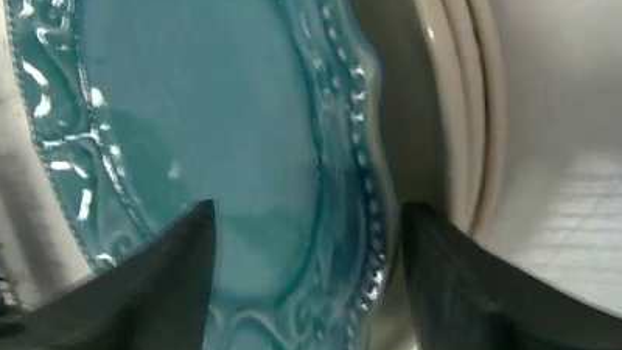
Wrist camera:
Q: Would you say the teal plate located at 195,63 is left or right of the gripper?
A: Left.
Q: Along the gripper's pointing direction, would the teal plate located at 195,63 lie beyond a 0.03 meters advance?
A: Yes.
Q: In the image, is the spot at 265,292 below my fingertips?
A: Yes.
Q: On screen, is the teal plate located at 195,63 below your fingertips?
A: No.
